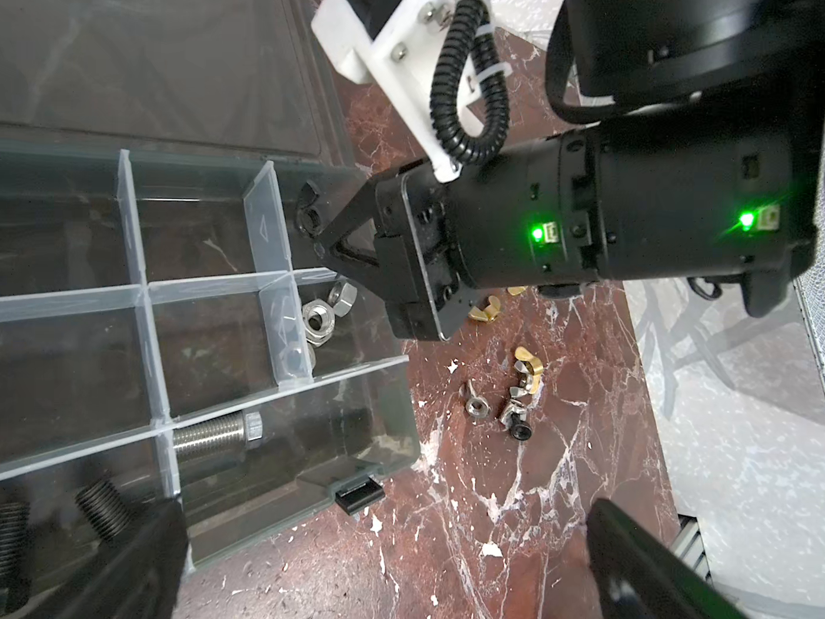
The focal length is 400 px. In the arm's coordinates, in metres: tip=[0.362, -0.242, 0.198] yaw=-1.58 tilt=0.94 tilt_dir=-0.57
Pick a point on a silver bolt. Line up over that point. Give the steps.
Silver bolt: pixel (214, 432)
Going straight down, the gripper lands at: (202, 465)
Gap right in the picture: about 0.000 m
Gap up in the picture: about 0.017 m
Picture right, in the arm's axes = (cos(yaw), sin(yaw)) = (cos(-1.58), sin(-1.58)) = (-0.009, -1.000)
Picture up, in the arm's axes = (-sin(yaw), cos(yaw)) = (1.000, -0.009)
Move = gap right * picture right + gap up * picture up = 0.000 * (-0.009, -1.000) + 0.017 * (1.000, -0.009) = (0.017, 0.000) m
New position = tip + move = (0.362, -0.242) + (0.017, 0.000) = (0.379, -0.242) m
Length of the move = sqrt(0.017^2 + 0.000^2) = 0.017 m
Lined up before moving (within 0.02 m)? 0.017 < 0.02, so yes
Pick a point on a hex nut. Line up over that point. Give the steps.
Hex nut: pixel (474, 404)
Going straight down, the gripper lands at: (202, 465)
Gap right in the picture: about 0.235 m
Gap up in the picture: about 0.037 m
Picture right, in the arm's axes = (cos(yaw), sin(yaw)) = (cos(-1.58), sin(-1.58)) = (-0.009, -1.000)
Picture up, in the arm's axes = (-sin(yaw), cos(yaw)) = (1.000, -0.009)
Move = gap right * picture right + gap up * picture up = 0.235 * (-0.009, -1.000) + 0.037 * (1.000, -0.009) = (0.035, -0.235) m
New position = tip + move = (0.362, -0.242) + (0.035, -0.235) = (0.397, -0.477) m
Length of the move = sqrt(0.035^2 + (-0.235)^2) = 0.238 m
Lined up before moving (within 0.02 m)? 0.238 >= 0.02, so no
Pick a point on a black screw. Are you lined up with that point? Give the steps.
Black screw: pixel (518, 429)
Going straight down, the gripper lands at: (202, 465)
Gap right in the picture: about 0.297 m
Gap up in the picture: about 0.015 m
Picture right, in the arm's axes = (cos(yaw), sin(yaw)) = (cos(-1.58), sin(-1.58)) = (-0.009, -1.000)
Picture up, in the arm's axes = (-sin(yaw), cos(yaw)) = (1.000, -0.009)
Move = gap right * picture right + gap up * picture up = 0.297 * (-0.009, -1.000) + 0.015 * (1.000, -0.009) = (0.012, -0.297) m
New position = tip + move = (0.362, -0.242) + (0.012, -0.297) = (0.374, -0.539) m
Length of the move = sqrt(0.012^2 + (-0.297)^2) = 0.297 m
Lined up (within 0.02 m)? 0.297 >= 0.02, so no
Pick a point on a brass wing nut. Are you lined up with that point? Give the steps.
Brass wing nut: pixel (528, 365)
Going straight down, the gripper lands at: (202, 465)
Gap right in the picture: about 0.315 m
Gap up in the picture: about 0.077 m
Picture right, in the arm's axes = (cos(yaw), sin(yaw)) = (cos(-1.58), sin(-1.58)) = (-0.009, -1.000)
Picture up, in the arm's axes = (-sin(yaw), cos(yaw)) = (1.000, -0.009)
Move = gap right * picture right + gap up * picture up = 0.315 * (-0.009, -1.000) + 0.077 * (1.000, -0.009) = (0.074, -0.316) m
New position = tip + move = (0.362, -0.242) + (0.074, -0.316) = (0.436, -0.558) m
Length of the move = sqrt(0.074^2 + (-0.316)^2) = 0.325 m
Lined up (within 0.02 m)? 0.325 >= 0.02, so no
